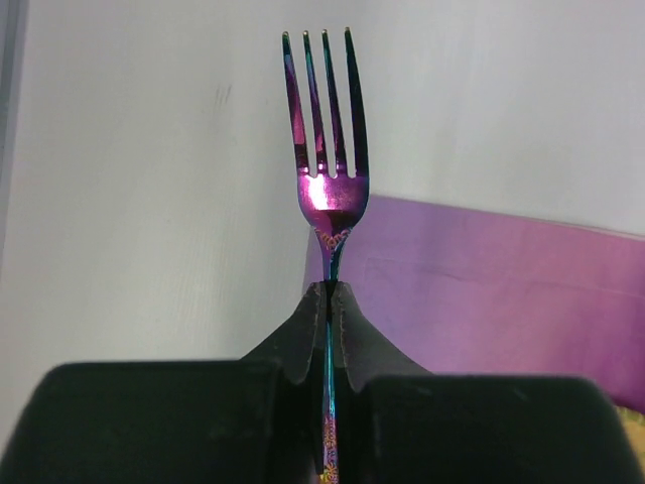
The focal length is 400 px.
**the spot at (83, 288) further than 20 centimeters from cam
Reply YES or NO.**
YES.

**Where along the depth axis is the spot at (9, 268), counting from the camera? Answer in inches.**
12.9 inches or so.

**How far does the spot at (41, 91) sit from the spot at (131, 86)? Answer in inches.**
That's roughly 2.9 inches.

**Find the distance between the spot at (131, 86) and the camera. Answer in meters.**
I'd estimate 0.317 meters.

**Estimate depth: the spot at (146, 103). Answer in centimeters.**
The depth is 31.8 centimeters.

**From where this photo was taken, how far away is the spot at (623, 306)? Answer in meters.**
0.338 meters, roughly.

